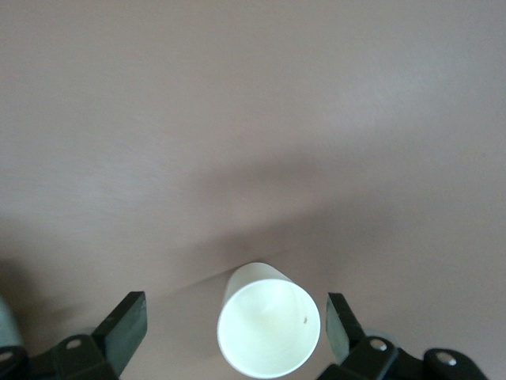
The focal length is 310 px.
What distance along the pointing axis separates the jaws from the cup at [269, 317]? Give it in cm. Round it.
about 13 centimeters
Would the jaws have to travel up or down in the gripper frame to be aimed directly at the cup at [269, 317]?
down
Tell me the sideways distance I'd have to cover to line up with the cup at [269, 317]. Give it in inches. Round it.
1 inch to the right
